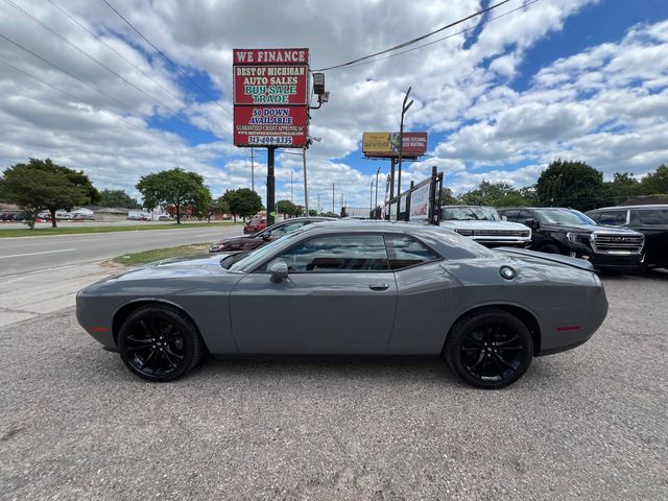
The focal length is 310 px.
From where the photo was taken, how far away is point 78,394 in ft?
8.27

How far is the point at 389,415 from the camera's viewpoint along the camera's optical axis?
2.28 m

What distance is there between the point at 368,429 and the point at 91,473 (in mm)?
1676

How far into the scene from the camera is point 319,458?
6.18 ft

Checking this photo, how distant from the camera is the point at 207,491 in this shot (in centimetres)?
166

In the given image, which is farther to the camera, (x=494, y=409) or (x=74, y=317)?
(x=74, y=317)

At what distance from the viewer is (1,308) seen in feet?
15.6

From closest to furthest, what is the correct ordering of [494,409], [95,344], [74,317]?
[494,409]
[95,344]
[74,317]

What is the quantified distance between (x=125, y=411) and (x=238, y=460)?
1.08 meters

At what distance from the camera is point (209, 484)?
170cm

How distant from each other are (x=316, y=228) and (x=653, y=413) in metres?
3.01

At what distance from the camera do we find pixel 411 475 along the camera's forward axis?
5.81 feet

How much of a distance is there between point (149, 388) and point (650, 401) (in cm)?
410

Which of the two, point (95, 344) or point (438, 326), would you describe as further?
point (95, 344)

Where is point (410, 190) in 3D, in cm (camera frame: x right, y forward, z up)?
(259, 1039, 202)

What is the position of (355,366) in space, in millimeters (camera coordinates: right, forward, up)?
(206, 2965, -1120)

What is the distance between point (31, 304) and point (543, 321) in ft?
23.2

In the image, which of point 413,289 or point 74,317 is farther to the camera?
point 74,317

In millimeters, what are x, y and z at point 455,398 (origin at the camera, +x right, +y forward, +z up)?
(982, 2488, -1193)

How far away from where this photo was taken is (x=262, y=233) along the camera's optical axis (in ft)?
26.4

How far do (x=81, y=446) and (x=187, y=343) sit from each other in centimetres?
88

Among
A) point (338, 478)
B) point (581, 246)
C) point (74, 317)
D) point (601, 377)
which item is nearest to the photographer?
point (338, 478)

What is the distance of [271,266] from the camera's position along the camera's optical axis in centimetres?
260
